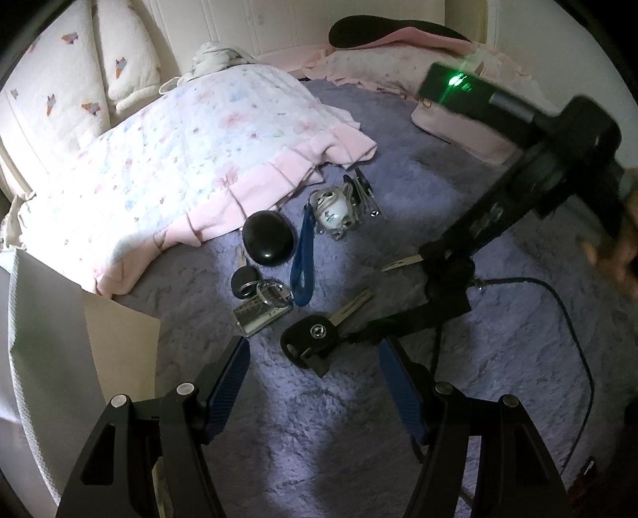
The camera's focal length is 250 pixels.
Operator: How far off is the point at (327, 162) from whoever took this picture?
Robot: 267 mm
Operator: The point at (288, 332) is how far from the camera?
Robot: 164 mm
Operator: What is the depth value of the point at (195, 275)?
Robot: 217 mm
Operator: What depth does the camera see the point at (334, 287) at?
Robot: 192 mm
